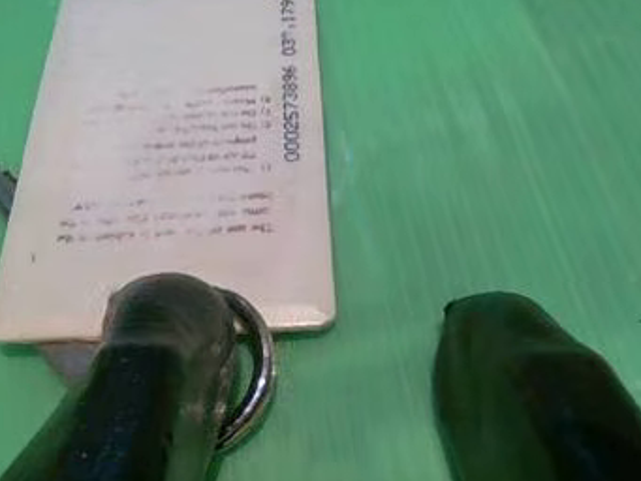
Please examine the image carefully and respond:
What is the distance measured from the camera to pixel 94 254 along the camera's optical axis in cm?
12.1

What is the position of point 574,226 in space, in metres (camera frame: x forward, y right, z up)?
(0.127, 0.041, 0.002)

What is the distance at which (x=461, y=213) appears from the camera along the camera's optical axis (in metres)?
0.130

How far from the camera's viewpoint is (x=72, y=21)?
0.504ft

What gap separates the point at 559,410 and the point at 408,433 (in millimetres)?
40

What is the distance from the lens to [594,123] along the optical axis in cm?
13.7

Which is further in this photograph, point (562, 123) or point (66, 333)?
point (562, 123)

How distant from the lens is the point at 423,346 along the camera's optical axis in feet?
0.383

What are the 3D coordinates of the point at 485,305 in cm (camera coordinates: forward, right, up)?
(10.0, 2.1, -0.8)

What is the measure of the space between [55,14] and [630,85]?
121 mm

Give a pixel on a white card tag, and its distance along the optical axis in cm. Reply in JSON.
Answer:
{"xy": [170, 158], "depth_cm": 13.1}

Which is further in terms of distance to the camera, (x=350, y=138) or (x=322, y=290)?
(x=350, y=138)

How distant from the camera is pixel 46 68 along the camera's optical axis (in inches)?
5.78

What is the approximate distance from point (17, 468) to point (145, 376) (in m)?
0.016

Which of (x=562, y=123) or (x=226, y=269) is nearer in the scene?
(x=226, y=269)

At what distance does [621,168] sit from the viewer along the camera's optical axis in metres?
0.132

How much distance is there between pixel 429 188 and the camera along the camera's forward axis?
0.133 m

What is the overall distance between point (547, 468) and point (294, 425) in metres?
0.048
